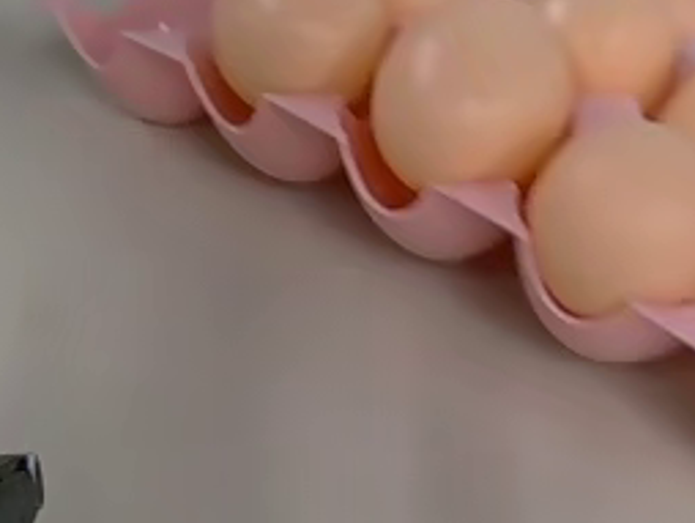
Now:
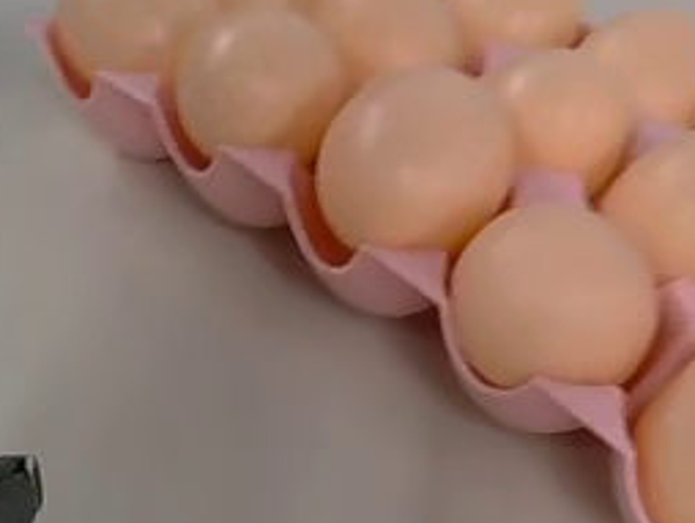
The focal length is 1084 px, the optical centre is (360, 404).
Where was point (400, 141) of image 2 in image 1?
[458, 73]
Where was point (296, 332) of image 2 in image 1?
[354, 283]
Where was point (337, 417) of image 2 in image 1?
[412, 364]
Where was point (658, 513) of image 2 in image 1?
out of view
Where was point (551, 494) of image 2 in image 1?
[639, 423]
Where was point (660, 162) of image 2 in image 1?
out of view
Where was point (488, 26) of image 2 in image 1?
out of view
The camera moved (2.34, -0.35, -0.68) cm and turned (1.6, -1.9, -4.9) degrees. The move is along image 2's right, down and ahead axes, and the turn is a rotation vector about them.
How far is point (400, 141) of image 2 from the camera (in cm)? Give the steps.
Match in image 1: (458, 73)
Lens distortion: small
Without the rotation = (458, 73) rotated by (-1.6, 1.9, 4.9) degrees = (520, 116)
Shift in x = 520 - 400 = 120 px
Pixels from centre = 520 - 360 = 160 px
Depth = (focal length * move right - pixels from centre * move ahead) / shift = (1084 * 2.34 - 160 * (-0.68)) / 120 = (2536.56 - (-108.8)) / 120 = 2645.36 / 120 = 22.0 cm
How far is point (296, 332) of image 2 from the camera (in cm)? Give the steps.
Match in image 1: (354, 283)
Lens distortion: small
Without the rotation = (354, 283) rotated by (-1.6, 1.9, 4.9) degrees = (399, 315)
Shift in x = 399 - 296 = 103 px
Pixels from centre = 399 - 360 = 39 px
Depth = (focal length * move right - pixels from centre * move ahead) / shift = (1084 * 2.34 - 39 * (-0.68)) / 103 = (2536.56 - (-26.52)) / 103 = 2563.08 / 103 = 24.9 cm
